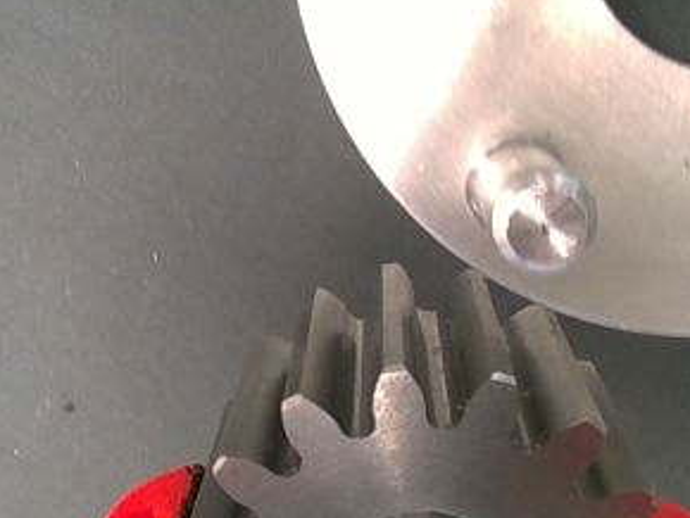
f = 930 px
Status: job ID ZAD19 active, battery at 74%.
[request] Say which is nearer to the lens: the spot at pixel column 391, row 257 or the bare pin at column 531, row 205. Tell me briefly.
[reply] The bare pin at column 531, row 205 is closer.
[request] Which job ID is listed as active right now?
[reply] The active job ID is ZAD19.
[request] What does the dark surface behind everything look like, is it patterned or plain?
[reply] It is mostly plain dark grey, with a few tiny specks.
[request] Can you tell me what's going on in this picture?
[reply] A toothed metal gear sits at the bottom with red parts beside it, near a round silver plate with a short peg, all over a dark grey surface.
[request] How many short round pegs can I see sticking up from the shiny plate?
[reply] There is one peg sticking up from the plate.
[request] How far from the camera would you say the spot at pixel column 574, row 115 is? Tell me briefly.
[reply] I'd say 145 mm.
